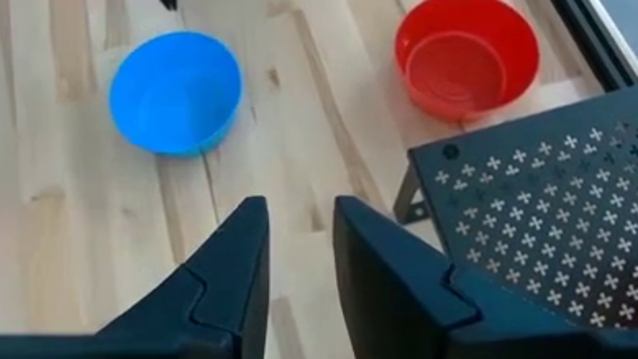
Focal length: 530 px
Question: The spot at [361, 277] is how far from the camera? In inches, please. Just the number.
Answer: 3.6

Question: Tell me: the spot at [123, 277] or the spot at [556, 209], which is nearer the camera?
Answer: spot at [556, 209]

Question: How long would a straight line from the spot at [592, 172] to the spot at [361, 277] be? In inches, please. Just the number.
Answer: 11.2

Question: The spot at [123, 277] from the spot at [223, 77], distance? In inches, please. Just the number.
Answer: 7.8

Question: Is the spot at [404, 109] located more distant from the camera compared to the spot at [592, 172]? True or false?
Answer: True

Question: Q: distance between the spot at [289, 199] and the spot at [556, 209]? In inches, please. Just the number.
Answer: 8.7

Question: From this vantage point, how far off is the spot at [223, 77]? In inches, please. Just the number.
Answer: 19.2

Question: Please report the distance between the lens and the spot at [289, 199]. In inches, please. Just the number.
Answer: 18.7

